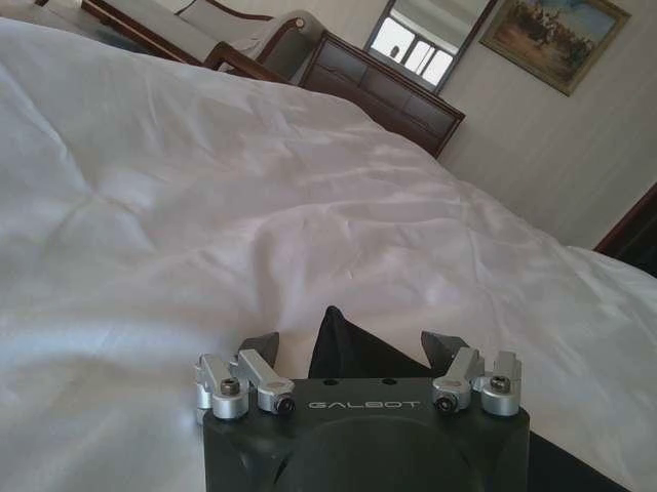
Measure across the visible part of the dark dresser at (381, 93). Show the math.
Physical size: about 112.6 cm
Opposite edges: (312, 57), (453, 132)
Size in the image = sqrt((453 - 312)^2 + (132 - 57)^2) = 160 px
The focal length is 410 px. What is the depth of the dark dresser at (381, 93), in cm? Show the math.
Depth = focal length * physical size / size in the image = 410 * 112.6 / 160 = 288.5 cm
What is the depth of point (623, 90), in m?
2.962
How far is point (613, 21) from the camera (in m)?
2.837
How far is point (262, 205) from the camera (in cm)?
32.6
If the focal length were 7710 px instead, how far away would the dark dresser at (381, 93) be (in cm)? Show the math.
Depth = focal length * physical size / size in the image = 7710 * 112.6 / 160 = 5425.9 cm
